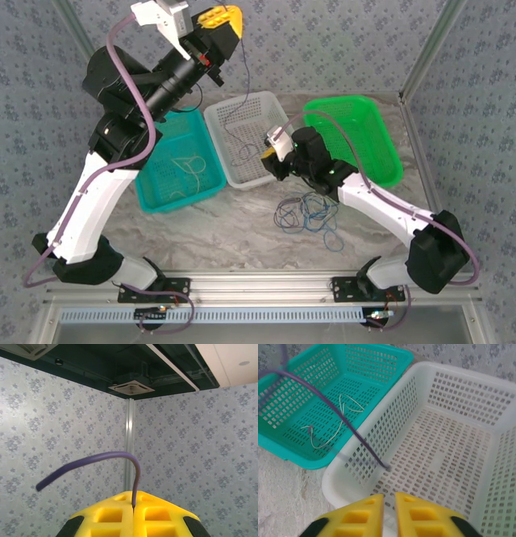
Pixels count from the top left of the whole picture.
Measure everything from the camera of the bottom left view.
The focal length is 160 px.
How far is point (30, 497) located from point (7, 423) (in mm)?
251

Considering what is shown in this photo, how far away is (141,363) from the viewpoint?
3507 mm

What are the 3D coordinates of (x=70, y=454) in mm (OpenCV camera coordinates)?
(-245, 55, 633)

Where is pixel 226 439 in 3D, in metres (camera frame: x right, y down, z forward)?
(0.376, -0.005, 0.622)

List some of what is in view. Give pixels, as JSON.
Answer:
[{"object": "purple cable", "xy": [97, 459]}]

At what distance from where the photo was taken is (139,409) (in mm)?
870

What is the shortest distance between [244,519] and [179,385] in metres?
3.48

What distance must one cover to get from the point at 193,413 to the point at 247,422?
0.20m

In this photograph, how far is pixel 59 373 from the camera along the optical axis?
3.29 metres

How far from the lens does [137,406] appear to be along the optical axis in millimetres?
880

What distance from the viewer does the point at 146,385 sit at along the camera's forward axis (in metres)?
3.63

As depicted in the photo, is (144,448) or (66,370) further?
(66,370)

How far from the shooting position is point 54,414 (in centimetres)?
57.7

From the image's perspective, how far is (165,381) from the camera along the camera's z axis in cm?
358.0

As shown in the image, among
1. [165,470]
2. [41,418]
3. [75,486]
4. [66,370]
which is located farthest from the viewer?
[66,370]

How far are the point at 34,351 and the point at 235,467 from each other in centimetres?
308.3

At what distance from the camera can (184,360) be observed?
3.47 meters

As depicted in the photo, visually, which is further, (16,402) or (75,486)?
(75,486)
